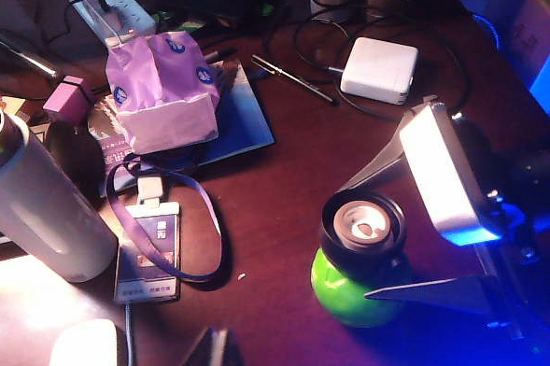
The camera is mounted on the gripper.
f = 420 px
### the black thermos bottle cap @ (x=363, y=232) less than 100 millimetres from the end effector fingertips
nope

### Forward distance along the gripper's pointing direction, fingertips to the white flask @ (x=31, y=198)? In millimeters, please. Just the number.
195

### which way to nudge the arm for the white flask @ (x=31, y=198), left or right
left

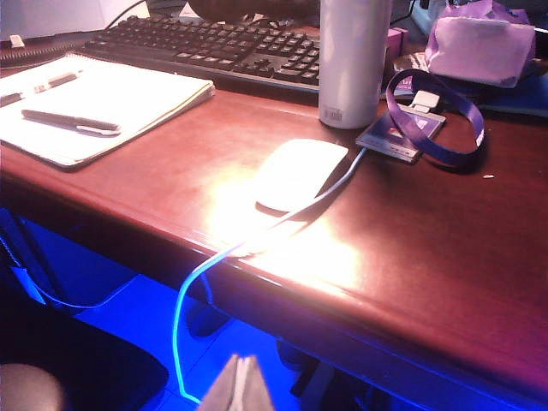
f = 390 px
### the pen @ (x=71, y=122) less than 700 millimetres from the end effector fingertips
yep

